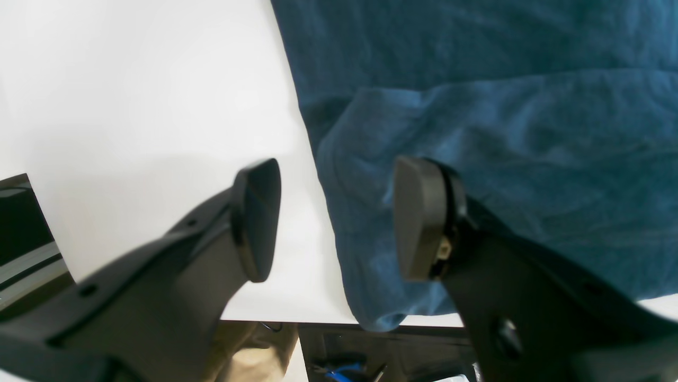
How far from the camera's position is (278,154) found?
0.614ft

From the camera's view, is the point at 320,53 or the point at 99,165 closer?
the point at 320,53

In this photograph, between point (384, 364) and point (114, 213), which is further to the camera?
point (384, 364)

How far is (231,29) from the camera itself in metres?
0.170

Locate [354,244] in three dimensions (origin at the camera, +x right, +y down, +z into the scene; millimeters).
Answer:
(6, 32, 183)

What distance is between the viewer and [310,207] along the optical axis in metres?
0.192

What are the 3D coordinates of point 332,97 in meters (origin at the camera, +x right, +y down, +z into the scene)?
(-0.007, -0.054, 0.163)

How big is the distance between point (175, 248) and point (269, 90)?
0.130 m

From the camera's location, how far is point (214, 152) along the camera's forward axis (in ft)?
0.672

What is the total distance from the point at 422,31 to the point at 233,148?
0.137m

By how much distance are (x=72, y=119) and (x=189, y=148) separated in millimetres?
102

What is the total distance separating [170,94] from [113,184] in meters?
0.097

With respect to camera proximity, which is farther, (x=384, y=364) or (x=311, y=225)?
(x=384, y=364)

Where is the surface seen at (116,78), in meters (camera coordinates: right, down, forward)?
(-0.165, -0.083, 0.206)

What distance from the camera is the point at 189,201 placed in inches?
8.98

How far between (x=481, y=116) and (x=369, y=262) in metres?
0.105

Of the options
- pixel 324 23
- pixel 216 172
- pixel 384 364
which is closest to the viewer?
pixel 324 23

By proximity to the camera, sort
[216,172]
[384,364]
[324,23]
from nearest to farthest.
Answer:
1. [324,23]
2. [216,172]
3. [384,364]

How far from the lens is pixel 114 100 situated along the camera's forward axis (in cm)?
21.2

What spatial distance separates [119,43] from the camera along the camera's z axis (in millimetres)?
198

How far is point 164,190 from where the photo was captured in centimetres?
23.1

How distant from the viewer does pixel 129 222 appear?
9.69 inches
